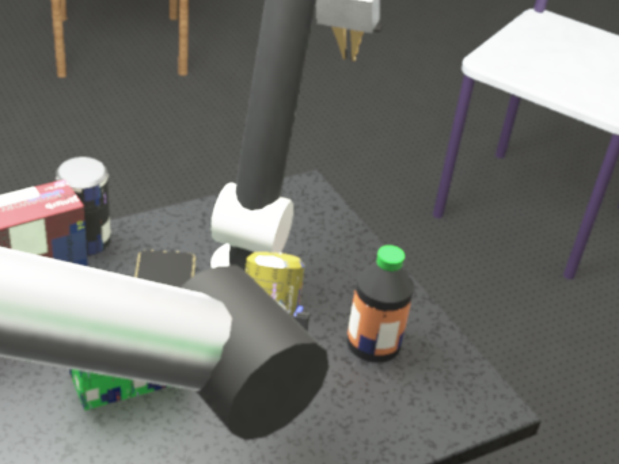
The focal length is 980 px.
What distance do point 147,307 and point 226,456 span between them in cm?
36.9

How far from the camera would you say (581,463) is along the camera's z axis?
2040 millimetres

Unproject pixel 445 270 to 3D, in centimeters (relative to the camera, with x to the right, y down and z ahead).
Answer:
(34.4, 9.8, 248.5)

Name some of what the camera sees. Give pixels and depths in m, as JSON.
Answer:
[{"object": "bottle", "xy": [380, 308], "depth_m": 1.156}, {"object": "can", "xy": [91, 197], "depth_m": 1.256}]

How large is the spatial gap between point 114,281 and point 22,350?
3.54 inches

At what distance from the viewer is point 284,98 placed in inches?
45.41

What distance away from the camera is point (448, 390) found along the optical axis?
3.904ft

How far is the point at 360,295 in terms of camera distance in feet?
3.83

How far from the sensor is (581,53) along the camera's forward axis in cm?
246.8

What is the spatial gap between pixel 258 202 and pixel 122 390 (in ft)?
0.92

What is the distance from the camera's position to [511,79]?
2.33m

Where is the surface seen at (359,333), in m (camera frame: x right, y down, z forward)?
(0.061, 0.124, 1.195)

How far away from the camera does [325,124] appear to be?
2.97m

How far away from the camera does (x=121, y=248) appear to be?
133.6 centimetres

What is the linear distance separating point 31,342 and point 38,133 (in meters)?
2.18
